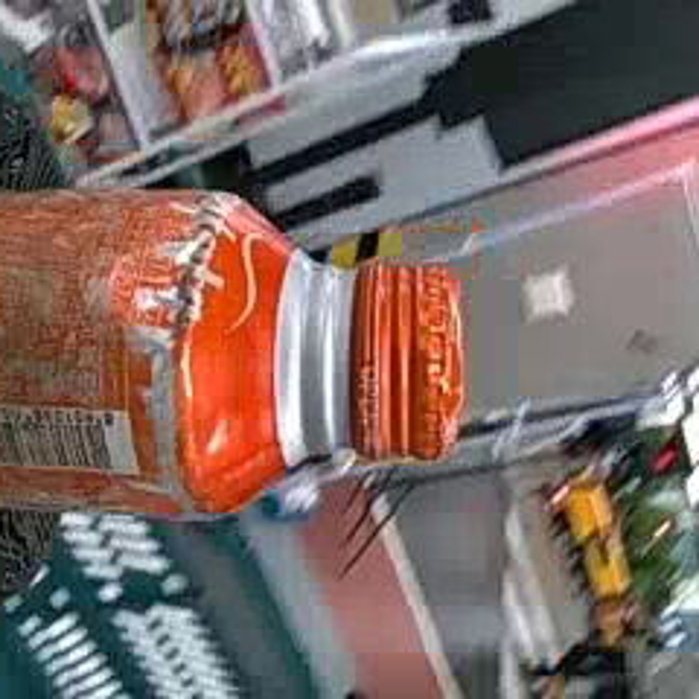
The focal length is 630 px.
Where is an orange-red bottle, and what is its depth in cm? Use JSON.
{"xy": [59, 348], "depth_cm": 11.6}
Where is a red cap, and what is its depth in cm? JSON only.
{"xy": [406, 394], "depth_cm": 12.2}
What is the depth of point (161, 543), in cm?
38.0
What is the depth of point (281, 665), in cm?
39.0
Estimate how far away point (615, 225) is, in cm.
183.6
